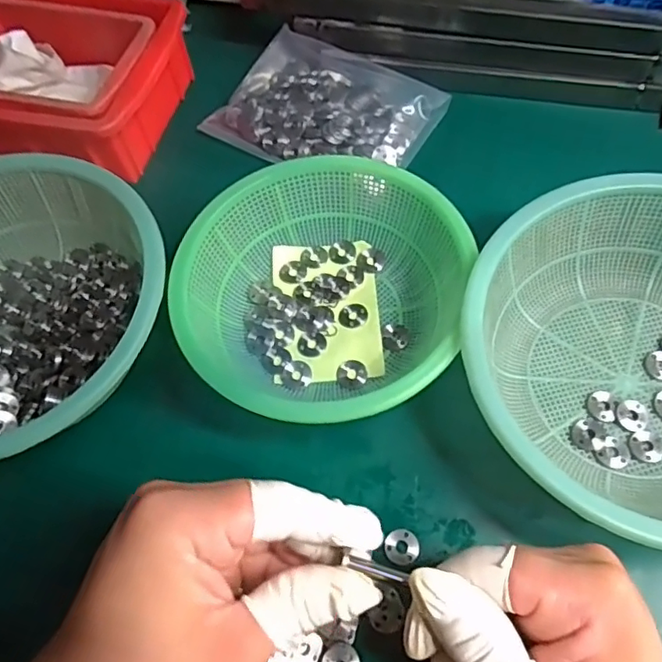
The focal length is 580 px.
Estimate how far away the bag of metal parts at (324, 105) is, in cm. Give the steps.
Edges: (198, 129), (450, 95)
Actual span ≈ 18.9 cm
Span in pixels = sqrt((450 - 198)^2 + (129 - 95)^2) = 254 px
Depth = focal length * actual span / span in pixels = 580 * 18.9 / 254 = 43.2 cm
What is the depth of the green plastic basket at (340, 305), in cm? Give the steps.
Edges: (168, 285), (466, 285)
Actual span ≈ 17.2 cm
Span in pixels = 466 - 168 = 298 px
Depth = focal length * actual span / span in pixels = 580 * 17.2 / 298 = 33.5 cm
